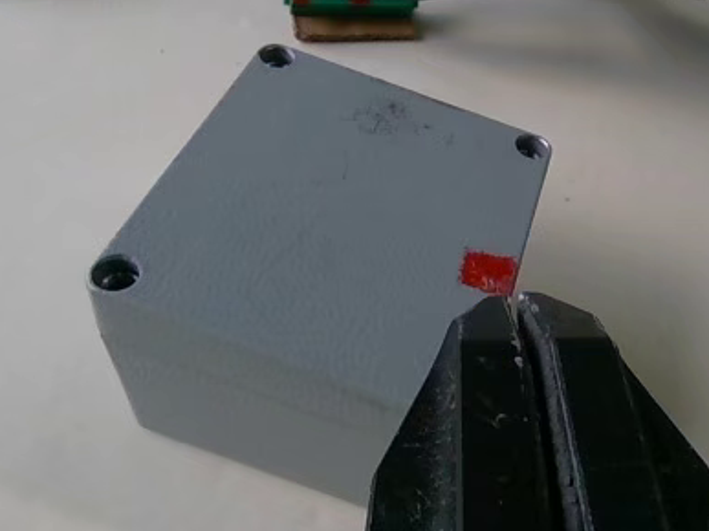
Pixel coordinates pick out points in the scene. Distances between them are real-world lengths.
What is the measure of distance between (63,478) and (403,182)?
0.098 metres

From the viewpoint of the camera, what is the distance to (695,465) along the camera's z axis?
63mm

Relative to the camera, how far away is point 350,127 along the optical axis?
0.158m

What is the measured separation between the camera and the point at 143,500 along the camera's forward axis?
6.36 inches

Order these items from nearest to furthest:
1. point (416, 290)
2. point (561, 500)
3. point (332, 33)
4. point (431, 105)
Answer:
point (561, 500)
point (416, 290)
point (431, 105)
point (332, 33)

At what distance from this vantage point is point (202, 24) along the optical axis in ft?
0.849

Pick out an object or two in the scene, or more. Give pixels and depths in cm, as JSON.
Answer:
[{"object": "lid", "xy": [336, 193], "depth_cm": 14.7}]

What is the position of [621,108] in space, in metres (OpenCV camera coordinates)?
(0.099, -0.058, 0.257)

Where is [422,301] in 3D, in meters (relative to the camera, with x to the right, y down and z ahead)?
(0.013, 0.007, 0.133)

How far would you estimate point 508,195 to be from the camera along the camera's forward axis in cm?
15.0

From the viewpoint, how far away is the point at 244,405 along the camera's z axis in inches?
5.55

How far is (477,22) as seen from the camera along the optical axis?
10.90 inches

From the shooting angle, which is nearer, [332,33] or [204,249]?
[204,249]

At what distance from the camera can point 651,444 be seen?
0.211 feet

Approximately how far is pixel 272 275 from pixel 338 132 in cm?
3.9

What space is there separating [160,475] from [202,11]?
16.8cm

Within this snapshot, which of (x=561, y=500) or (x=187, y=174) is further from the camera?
(x=187, y=174)
